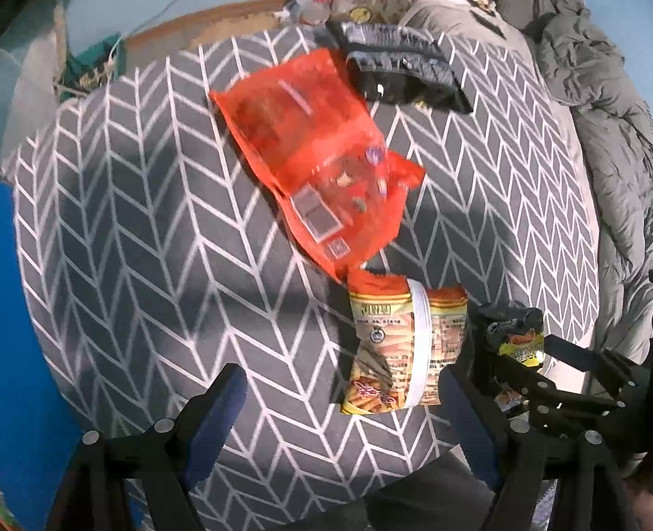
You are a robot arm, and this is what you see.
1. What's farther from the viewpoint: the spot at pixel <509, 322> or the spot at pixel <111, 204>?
spot at pixel <509, 322>
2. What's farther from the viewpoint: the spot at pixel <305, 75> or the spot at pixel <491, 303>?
spot at pixel <491, 303>
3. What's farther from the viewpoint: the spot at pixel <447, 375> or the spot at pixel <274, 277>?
spot at pixel <274, 277>
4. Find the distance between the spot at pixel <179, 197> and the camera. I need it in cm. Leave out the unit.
15.9
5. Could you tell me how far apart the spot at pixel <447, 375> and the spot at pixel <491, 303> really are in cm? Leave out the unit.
13.6
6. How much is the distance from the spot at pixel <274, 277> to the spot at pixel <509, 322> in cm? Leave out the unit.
17.6
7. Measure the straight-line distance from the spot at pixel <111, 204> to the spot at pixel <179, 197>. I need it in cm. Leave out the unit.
5.2
